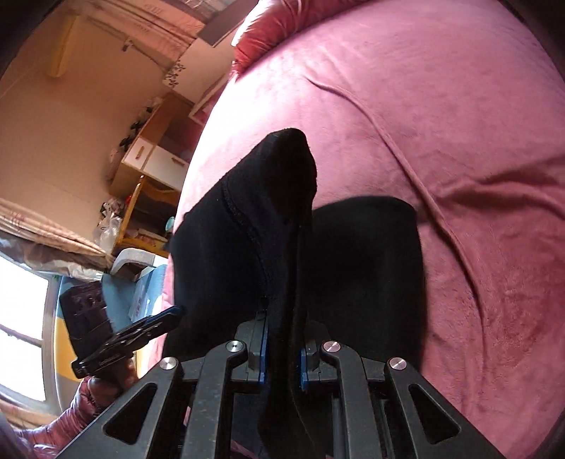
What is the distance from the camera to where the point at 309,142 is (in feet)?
0.849

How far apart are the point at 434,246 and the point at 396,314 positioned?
60mm

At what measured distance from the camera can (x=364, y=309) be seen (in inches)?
5.73

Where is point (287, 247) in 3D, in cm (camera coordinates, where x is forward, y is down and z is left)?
(10.7, 0.1, -0.4)

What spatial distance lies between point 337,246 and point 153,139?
6.188 ft

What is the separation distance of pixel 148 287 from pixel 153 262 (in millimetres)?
134

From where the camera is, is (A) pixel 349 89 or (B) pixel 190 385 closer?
(B) pixel 190 385

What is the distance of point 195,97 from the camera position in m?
1.543

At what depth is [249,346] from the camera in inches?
3.27

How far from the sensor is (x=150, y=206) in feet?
4.681

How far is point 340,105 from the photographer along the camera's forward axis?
24.3cm

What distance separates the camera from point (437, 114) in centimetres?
14.4

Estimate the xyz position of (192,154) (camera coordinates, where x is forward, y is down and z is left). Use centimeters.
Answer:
(177.8, -85.8, 81.3)

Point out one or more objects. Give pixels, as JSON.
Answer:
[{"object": "pants", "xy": [275, 219]}]

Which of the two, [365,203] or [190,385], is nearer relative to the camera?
[190,385]

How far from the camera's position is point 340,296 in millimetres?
163

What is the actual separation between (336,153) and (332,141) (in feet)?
0.074

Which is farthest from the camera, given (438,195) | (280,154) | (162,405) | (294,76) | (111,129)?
(111,129)
